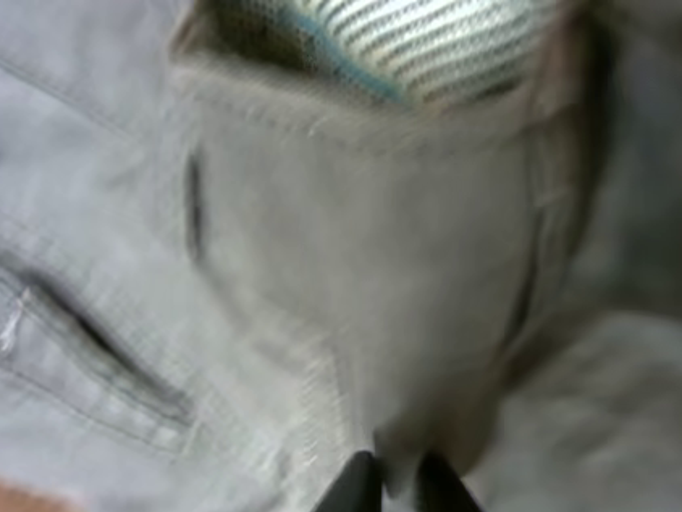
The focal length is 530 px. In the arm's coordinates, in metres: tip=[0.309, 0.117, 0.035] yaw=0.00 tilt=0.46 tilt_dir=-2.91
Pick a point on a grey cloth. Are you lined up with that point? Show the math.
Grey cloth: pixel (241, 275)
Spot straight below the gripper: (459, 372)
Gap right in the picture ~ -0.061 m
Gap up in the picture ~ 0.011 m
Picture right, in the arm's axes = (cos(yaw), sin(yaw)) = (cos(0.00), sin(0.00)) = (1.000, 0.000)
Picture up, in the arm's axes = (-sin(yaw), cos(yaw)) = (0.000, 1.000)
Move = gap right * picture right + gap up * picture up = -0.061 * (1.000, 0.000) + 0.011 * (0.000, 1.000) = (-0.061, 0.011) m
Goal = tip + move = (0.309, 0.117) + (-0.061, 0.011) = (0.248, 0.128) m
Distance to move = sqrt((-0.061)**2 + 0.011**2) = 0.062 m
Lined up (within 0.02 m)? 0.062 >= 0.02, so no
